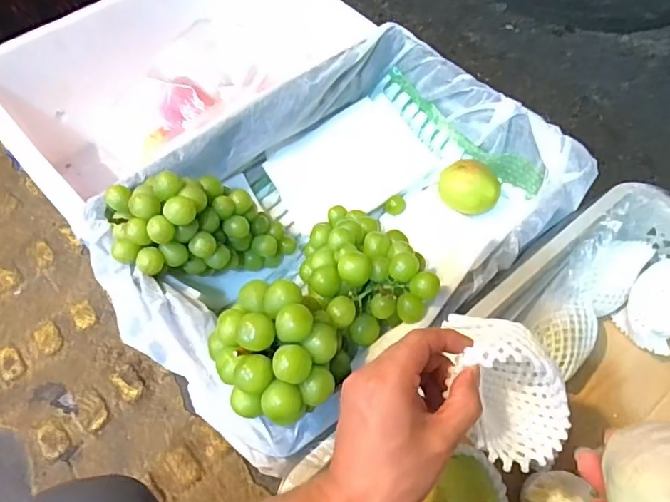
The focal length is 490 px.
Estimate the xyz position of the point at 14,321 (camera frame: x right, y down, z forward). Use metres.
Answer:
(-0.509, 0.112, 0.779)

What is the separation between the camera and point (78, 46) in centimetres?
85.2

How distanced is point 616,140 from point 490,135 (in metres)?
0.666

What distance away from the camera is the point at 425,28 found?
4.417 feet

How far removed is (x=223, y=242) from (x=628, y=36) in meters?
1.384

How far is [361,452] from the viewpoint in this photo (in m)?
0.299

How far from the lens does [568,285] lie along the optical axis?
0.551 m

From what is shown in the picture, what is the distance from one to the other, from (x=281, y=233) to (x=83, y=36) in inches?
22.29

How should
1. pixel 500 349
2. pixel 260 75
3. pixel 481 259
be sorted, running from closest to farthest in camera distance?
pixel 500 349 < pixel 481 259 < pixel 260 75

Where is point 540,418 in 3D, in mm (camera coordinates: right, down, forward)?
(145, 118, 345)

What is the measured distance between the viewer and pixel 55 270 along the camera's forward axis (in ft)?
2.700

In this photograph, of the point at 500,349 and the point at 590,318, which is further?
the point at 590,318

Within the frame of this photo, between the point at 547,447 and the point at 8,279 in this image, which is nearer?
the point at 547,447

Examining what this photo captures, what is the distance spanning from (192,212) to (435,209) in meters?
0.347

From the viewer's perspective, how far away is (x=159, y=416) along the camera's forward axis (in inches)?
27.62

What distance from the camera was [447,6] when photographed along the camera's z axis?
141.6cm

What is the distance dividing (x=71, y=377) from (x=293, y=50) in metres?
0.606

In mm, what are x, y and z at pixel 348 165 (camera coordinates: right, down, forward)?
(19, -121, 693)

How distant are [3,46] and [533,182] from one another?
81.1cm

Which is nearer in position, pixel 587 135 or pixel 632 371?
pixel 632 371

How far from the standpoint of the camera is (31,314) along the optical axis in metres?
0.787

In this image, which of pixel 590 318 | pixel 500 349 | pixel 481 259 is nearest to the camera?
pixel 500 349

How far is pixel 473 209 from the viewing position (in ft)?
2.104
